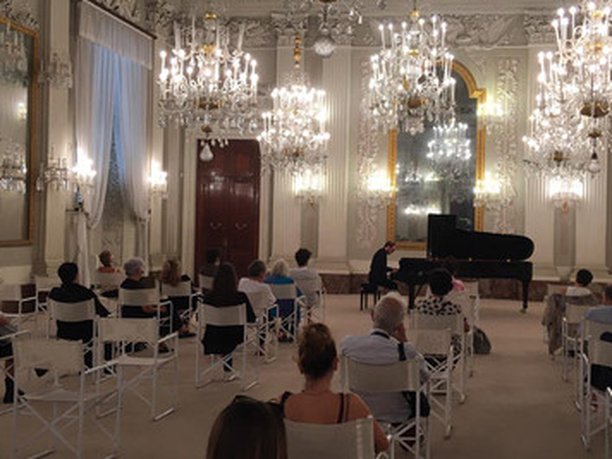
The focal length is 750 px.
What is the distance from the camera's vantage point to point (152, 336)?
539 cm

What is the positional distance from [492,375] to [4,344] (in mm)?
4423

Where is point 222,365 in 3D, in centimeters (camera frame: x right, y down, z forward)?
(-82, 134, 751)

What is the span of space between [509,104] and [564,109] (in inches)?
185

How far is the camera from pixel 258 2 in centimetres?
1469

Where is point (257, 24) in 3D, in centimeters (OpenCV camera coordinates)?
(-98, -411, 1510)

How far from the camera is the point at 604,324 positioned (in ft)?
18.9

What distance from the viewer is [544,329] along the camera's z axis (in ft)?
34.1

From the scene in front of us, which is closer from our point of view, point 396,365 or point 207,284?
point 396,365

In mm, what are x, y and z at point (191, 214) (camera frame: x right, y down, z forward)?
(-2323, -321, 15523)

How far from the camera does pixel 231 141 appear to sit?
15464mm

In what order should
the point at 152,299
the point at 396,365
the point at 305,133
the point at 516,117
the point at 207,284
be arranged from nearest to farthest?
the point at 396,365 → the point at 152,299 → the point at 207,284 → the point at 305,133 → the point at 516,117

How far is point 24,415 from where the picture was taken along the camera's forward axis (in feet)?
18.9

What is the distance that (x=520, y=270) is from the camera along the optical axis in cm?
1117

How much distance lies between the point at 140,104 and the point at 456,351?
343 inches

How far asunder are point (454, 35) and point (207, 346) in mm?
9652

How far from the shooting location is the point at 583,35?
7947 mm

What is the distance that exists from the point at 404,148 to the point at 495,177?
1834mm

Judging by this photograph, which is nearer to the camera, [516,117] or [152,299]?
[152,299]

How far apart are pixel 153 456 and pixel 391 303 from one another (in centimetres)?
179

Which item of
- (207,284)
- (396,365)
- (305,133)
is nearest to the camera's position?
(396,365)

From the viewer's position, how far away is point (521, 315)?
11872 millimetres

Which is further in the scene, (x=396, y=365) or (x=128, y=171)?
(x=128, y=171)
